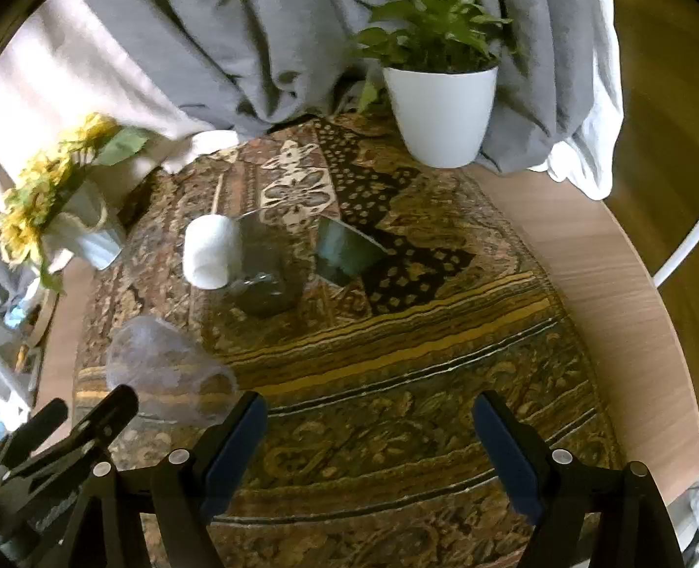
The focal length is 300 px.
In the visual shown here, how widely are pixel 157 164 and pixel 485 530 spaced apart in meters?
0.718

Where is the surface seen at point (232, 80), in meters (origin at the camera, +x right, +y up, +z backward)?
(-0.186, 0.321, -0.367)

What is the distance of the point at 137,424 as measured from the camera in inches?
10.21

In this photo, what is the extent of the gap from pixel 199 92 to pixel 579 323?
58.5cm

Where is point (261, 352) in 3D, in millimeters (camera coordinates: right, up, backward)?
(-87, -65, -282)

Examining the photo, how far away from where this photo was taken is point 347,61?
13.85 inches

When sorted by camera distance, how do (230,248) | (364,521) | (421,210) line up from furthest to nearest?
1. (421,210)
2. (230,248)
3. (364,521)

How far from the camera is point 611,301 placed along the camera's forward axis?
23.2cm

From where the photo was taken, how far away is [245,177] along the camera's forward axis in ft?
1.523

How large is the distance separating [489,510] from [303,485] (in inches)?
5.99

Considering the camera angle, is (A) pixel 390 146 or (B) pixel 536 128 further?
(A) pixel 390 146

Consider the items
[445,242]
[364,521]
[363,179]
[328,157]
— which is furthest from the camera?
[328,157]

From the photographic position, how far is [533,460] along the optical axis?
62 millimetres

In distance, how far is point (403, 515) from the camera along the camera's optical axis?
17.8 cm

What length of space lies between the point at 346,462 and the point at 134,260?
0.462 m

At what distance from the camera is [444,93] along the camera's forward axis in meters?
0.273

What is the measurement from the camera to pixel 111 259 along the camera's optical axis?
0.442 m

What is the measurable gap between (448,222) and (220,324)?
10.98 inches

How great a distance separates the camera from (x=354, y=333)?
27.4cm

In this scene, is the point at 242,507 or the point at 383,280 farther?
the point at 383,280

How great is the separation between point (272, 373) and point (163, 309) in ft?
0.638

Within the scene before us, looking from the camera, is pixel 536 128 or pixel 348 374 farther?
pixel 536 128

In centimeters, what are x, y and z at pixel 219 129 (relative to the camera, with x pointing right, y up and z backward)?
(-25.5, 30.5, -49.4)
